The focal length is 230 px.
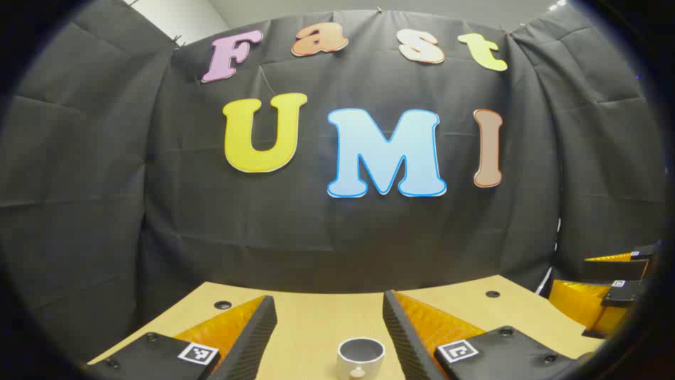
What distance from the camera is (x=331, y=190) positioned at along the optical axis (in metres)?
0.692

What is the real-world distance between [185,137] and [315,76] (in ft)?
1.782

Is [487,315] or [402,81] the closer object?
[487,315]

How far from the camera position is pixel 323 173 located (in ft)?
2.319

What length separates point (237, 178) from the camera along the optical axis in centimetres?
70.3

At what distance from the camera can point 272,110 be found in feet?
2.287

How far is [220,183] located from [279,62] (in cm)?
54.2

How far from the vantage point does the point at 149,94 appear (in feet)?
2.084

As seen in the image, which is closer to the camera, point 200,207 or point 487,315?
point 487,315

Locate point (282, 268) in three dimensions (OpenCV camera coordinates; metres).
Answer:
(-0.181, 0.299, 0.700)

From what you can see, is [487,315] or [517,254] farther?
[517,254]

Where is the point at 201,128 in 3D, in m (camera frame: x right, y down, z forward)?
(-0.498, -0.261, 0.698)

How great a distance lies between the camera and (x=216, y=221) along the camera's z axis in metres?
0.703

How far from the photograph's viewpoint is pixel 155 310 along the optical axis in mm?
680

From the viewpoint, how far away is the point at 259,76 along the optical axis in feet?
2.282

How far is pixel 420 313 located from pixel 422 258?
2.220 ft

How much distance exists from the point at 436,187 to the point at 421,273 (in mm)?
342

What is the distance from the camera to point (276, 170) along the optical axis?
70.4 cm

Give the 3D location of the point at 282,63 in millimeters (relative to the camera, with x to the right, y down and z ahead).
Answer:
(-193, -523, 689)

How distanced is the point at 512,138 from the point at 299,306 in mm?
1026

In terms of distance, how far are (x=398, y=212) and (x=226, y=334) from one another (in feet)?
2.223
